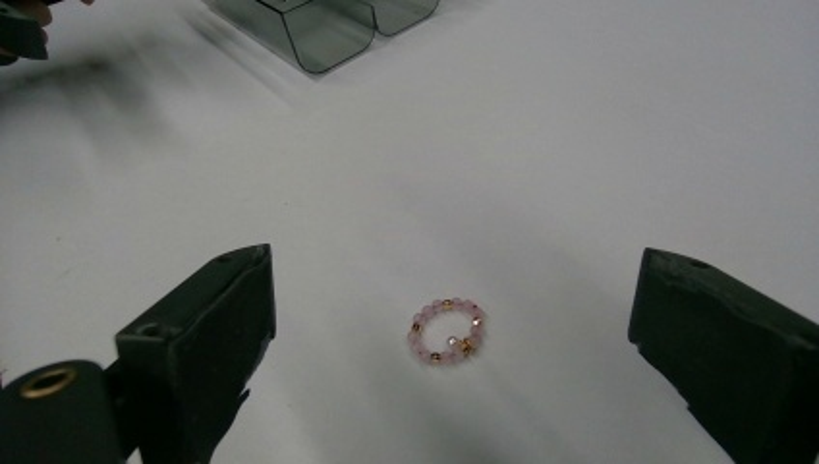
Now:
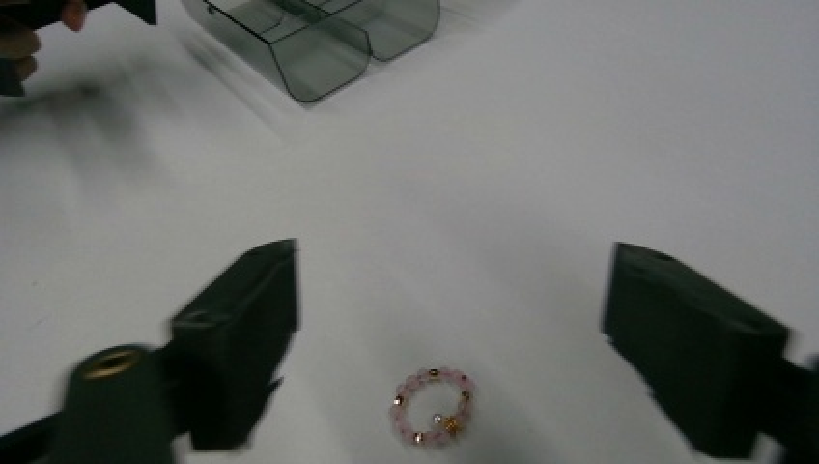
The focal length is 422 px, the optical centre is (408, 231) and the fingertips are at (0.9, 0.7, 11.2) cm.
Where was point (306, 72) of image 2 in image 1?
[312, 46]
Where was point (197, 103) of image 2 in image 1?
[207, 75]
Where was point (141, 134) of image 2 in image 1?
[153, 104]
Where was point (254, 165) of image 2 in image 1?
[265, 131]
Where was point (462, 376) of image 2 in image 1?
[473, 305]
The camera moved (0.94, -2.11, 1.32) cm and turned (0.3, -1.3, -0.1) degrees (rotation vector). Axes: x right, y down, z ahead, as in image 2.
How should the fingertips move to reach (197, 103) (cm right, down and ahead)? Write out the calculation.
Same point in image 1: (207, 75)
Lens distortion: small
Without the rotation = (207, 75) rotated by (-0.3, 1.3, 0.1) degrees = (219, 79)
Shift in y = 79 − 103 = -24 px
Pixels from centre = 79 − 231 = -152 px
Depth = (focal length × move down − pixels from centre × move ahead) ÷ shift = (422 × (-2.11) − (-152) × 1.32) ÷ (-24) = (-890.42 − (-200.64)) ÷ (-24) = -689.78 ÷ (-24) = 28.7 cm
Right of the camera ≈ -14.5 cm
Down from the camera ≈ -8.8 cm
Offset = (right, down, depth) − fingertips = (-14.5, -8.8, 28.7) − (0.9, 0.7, 11.2) = (-15.4, -9.5, 17.5) cm
Is that point where the fingertips would close? no
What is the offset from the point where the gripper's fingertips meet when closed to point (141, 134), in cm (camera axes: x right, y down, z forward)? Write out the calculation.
Same point in image 1: (153, 104)
Lens distortion: small
Without the rotation = (153, 104) rotated by (-0.3, 1.3, 0.1) degrees = (166, 108)
Shift in y = 108 − 134 = -26 px
Pixels from centre = 108 − 231 = -123 px
Depth = (focal length × move down − pixels from centre × move ahead) ÷ shift = (422 × (-2.11) − (-123) × 1.32) ÷ (-26) = (-890.42 − (-162.36)) ÷ (-26) = -728.06 ÷ (-26) = 28.0 cm
Right of the camera ≈ -17.9 cm
Down from the camera ≈ -6.5 cm
Offset = (right, down, depth) − fingertips = (-17.9, -6.5, 28.0) − (0.9, 0.7, 11.2) = (-18.8, -7.2, 16.8) cm
Is that point where the fingertips would close? no
